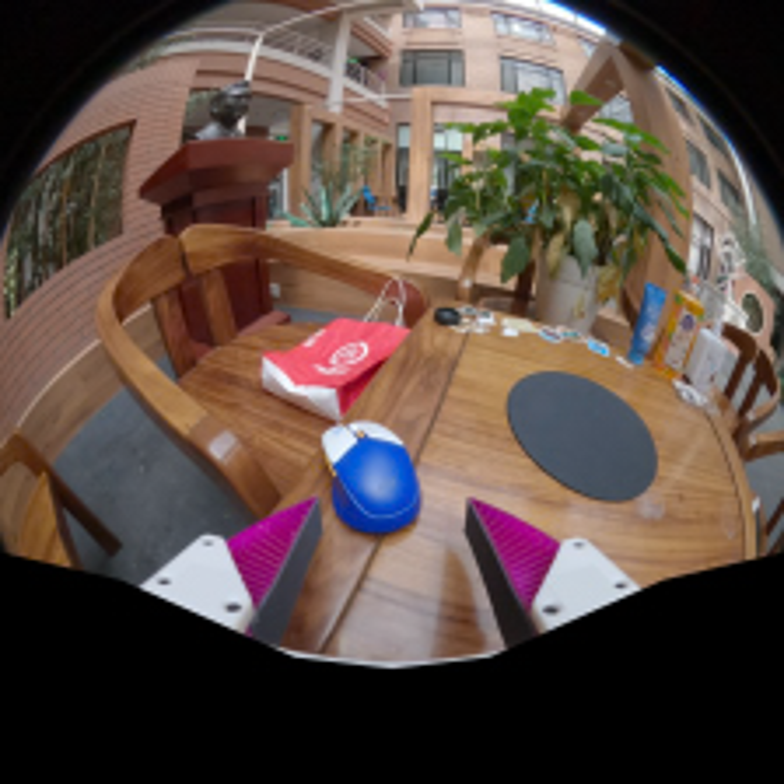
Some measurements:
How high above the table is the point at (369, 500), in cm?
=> About 3.0 centimetres.
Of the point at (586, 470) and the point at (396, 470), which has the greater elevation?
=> The point at (396, 470).
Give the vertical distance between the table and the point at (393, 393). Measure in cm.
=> About 0.0 centimetres.
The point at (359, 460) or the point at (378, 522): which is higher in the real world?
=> The point at (359, 460).
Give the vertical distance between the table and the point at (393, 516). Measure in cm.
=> About 2.3 centimetres.
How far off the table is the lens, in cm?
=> About 20.6 centimetres.
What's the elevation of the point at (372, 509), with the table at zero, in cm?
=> About 2.7 centimetres.
